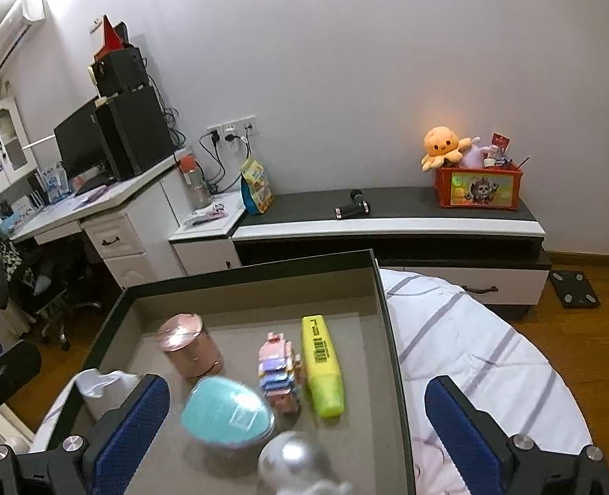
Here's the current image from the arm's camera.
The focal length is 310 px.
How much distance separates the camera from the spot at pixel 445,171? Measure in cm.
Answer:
99.0 cm
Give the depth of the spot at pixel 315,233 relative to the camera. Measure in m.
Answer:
1.065 m
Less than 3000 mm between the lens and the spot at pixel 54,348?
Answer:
yes
